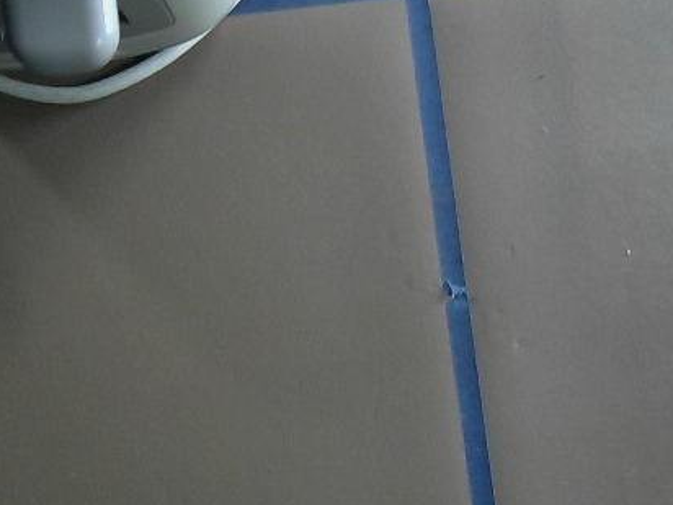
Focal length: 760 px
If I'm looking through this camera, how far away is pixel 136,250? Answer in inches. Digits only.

12.4

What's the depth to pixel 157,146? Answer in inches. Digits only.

12.4

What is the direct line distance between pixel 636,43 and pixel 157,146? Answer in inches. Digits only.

8.2

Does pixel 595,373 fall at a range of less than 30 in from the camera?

Yes.

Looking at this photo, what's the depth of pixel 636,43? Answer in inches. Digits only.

12.8

